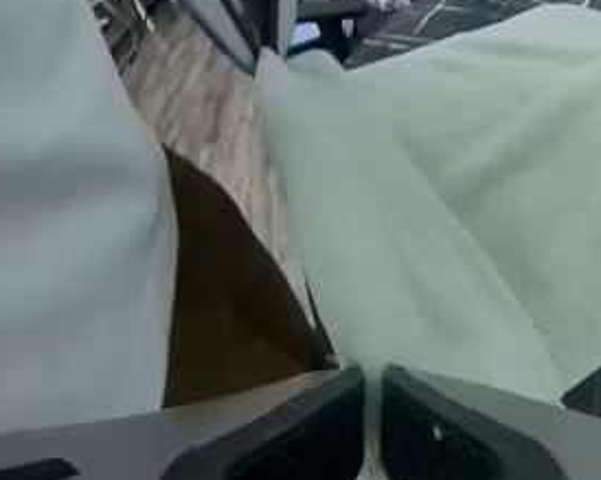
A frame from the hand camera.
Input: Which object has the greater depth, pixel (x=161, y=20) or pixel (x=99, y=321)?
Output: pixel (x=161, y=20)
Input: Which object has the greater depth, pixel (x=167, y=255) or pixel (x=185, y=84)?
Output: pixel (x=185, y=84)
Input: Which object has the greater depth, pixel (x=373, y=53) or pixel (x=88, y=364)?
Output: pixel (x=373, y=53)
